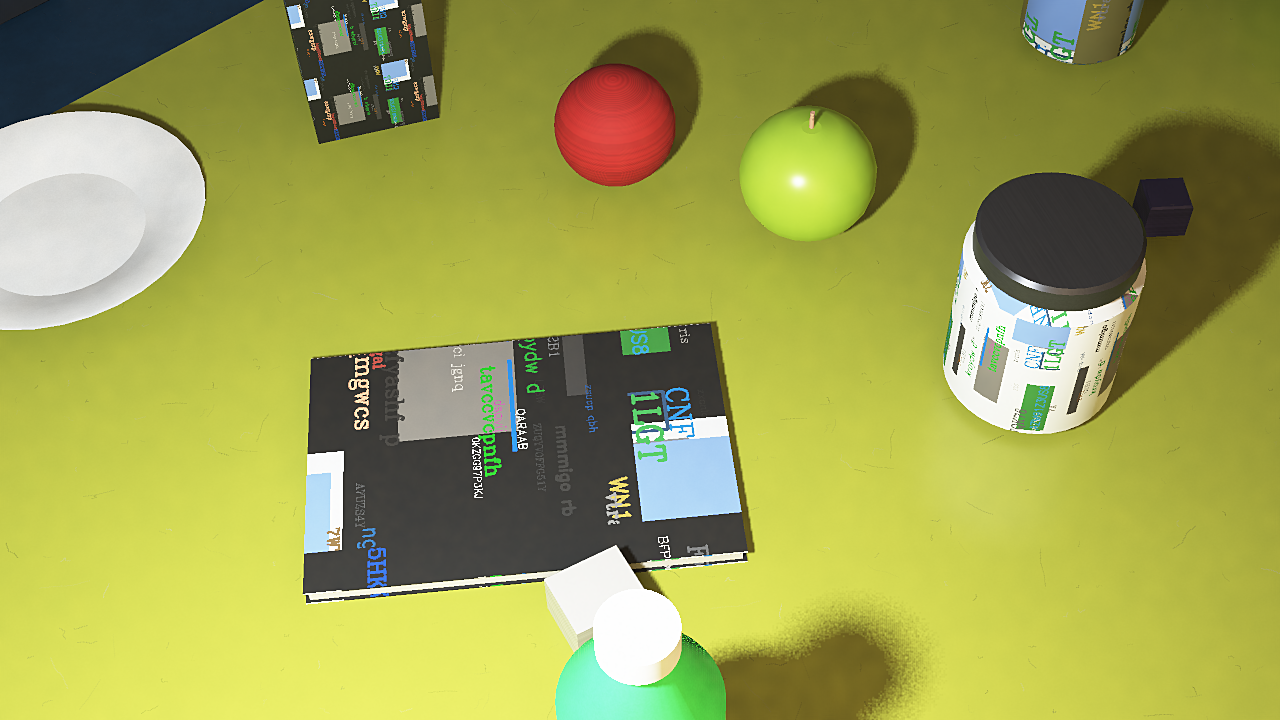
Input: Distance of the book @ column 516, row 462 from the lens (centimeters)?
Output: 80.4 centimetres.
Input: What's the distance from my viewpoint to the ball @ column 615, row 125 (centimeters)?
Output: 88.3 centimetres.
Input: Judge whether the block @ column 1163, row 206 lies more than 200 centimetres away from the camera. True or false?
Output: False.
